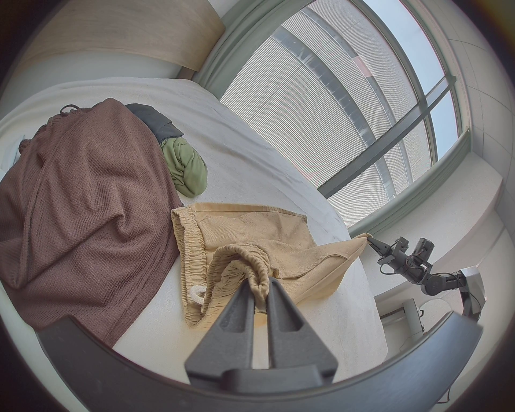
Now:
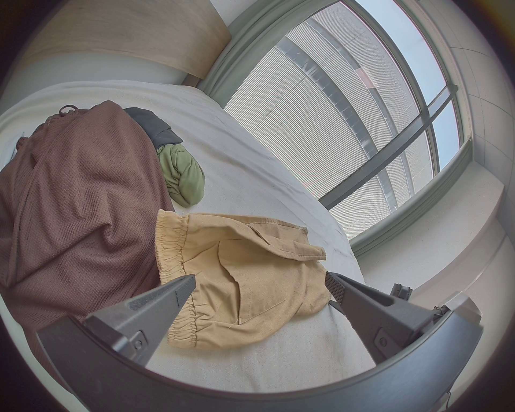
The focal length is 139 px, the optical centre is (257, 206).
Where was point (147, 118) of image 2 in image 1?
[148, 113]
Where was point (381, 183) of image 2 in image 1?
[379, 172]
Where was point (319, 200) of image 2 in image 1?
[318, 189]
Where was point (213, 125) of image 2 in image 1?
[211, 118]
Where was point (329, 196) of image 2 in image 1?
[327, 185]
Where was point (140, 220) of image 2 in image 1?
[150, 210]
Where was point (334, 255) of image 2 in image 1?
[333, 242]
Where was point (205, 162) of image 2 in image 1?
[206, 153]
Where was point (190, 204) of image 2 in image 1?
[195, 194]
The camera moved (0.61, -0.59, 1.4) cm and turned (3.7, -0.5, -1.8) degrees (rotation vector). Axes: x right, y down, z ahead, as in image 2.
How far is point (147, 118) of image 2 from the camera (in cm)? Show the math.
Same point in image 1: (148, 113)
Lens distortion: too large to triangulate
Depth ≈ 19.5 cm
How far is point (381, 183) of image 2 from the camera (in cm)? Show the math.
Same point in image 1: (379, 172)
Lens distortion: too large to triangulate
Depth ≈ 118.5 cm
